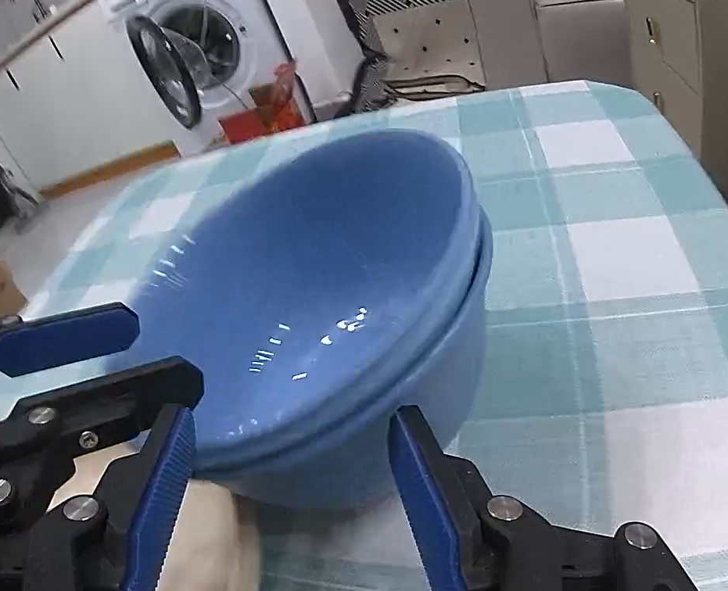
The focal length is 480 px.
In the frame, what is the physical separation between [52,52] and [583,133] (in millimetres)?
2247

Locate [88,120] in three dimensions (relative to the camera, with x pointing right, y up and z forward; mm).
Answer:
(-1296, 860, 1922)

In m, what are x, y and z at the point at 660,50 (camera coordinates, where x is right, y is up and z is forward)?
(0.637, 0.495, 0.758)

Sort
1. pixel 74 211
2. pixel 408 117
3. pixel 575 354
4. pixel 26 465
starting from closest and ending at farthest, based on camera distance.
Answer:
pixel 26 465 → pixel 575 354 → pixel 408 117 → pixel 74 211

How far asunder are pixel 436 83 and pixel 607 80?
28.10 inches

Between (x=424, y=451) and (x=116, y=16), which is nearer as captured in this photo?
(x=424, y=451)

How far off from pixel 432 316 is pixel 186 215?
43.6 cm

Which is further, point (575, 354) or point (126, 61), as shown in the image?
point (126, 61)

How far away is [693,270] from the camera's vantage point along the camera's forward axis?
0.25m

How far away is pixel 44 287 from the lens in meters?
0.49

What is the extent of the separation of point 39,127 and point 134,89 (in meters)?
0.73

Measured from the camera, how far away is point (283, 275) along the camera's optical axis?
0.25 metres

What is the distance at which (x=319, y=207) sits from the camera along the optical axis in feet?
0.81

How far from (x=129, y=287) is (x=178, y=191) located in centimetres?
17.6

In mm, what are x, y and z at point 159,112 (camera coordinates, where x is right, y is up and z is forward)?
(-869, 810, 1853)

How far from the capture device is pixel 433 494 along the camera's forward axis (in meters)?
0.09

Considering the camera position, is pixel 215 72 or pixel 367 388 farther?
pixel 215 72

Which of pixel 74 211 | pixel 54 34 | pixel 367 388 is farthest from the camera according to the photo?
pixel 74 211

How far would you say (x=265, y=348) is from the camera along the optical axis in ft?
0.77

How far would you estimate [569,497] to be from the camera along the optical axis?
18.6 centimetres

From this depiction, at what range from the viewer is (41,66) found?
1.70 m

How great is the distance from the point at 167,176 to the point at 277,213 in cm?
43.1

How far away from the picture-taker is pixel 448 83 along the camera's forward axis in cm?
168.0
